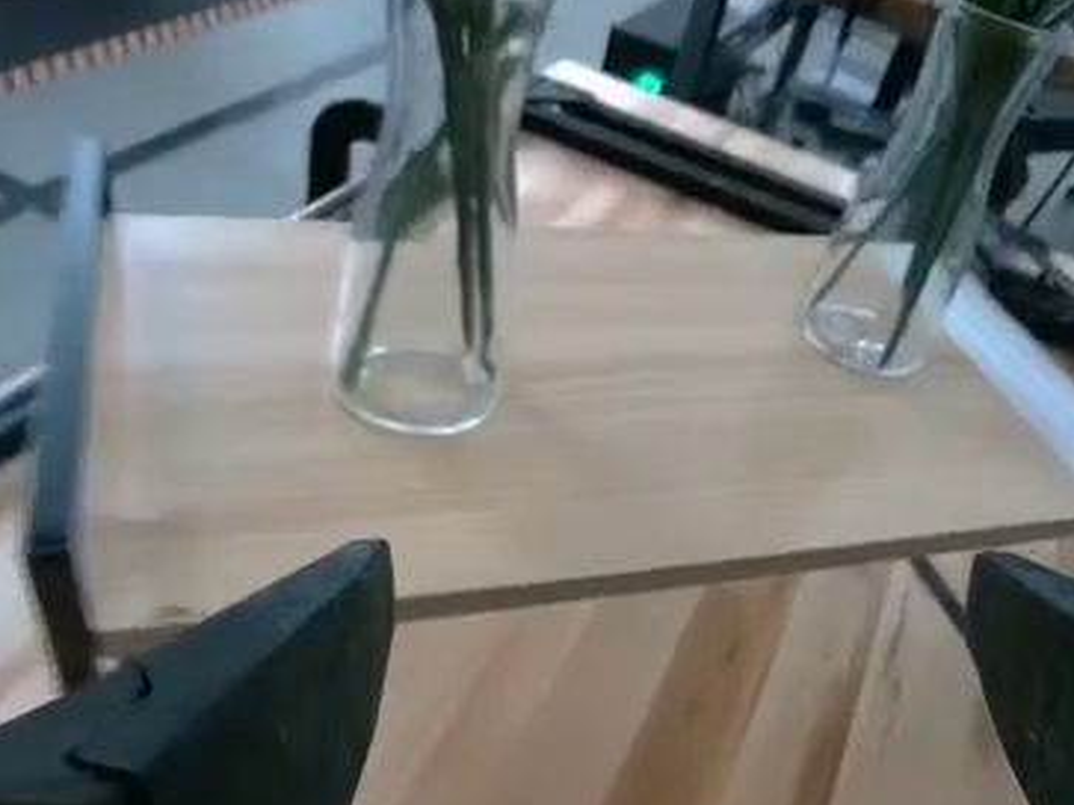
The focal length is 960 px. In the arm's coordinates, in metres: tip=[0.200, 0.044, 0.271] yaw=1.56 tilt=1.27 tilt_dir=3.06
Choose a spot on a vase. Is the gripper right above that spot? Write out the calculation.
Vase: pixel (903, 241)
Going straight down, the gripper lands: below the image
Offset right in the image ≈ 0.119 m
Offset up in the image ≈ 0.265 m
Image right, in the arm's axes = (cos(yaw), sin(yaw)) = (cos(1.56), sin(1.56)) = (0.011, 1.000)
Image up, in the arm's axes = (-sin(yaw), cos(yaw)) = (-1.000, 0.011)
Move = offset right × image right + offset up × image up = 0.119 × (0.011, 1.000) + 0.265 × (-1.000, 0.011) = (-0.264, 0.122) m
Target = tip + move = (0.200, 0.044) + (-0.264, 0.122) = (-0.064, 0.166) m
Distance to move = √((-0.264)² + 0.122²) = 0.291 m
Lined up (within 0.02 m)? 0.291 ≥ 0.02, so no
